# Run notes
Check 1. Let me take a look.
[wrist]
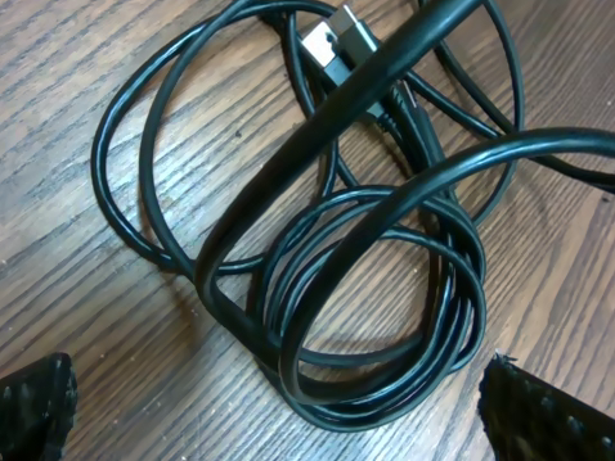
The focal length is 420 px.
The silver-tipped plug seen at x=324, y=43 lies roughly one hundred twenty-three millimetres from the fingertips.
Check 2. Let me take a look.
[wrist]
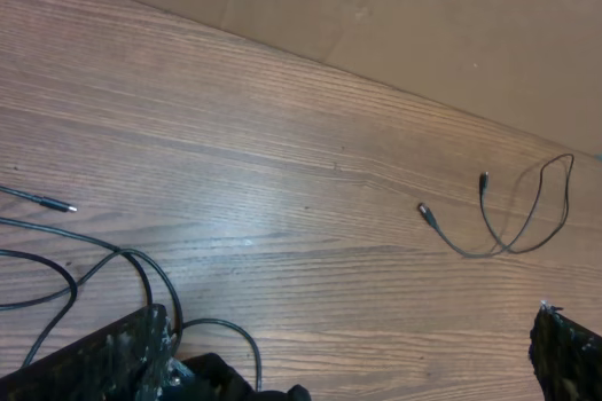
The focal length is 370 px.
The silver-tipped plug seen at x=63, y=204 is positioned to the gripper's left.
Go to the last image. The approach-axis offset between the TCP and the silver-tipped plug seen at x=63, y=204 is two hundred sixty-two millimetres.
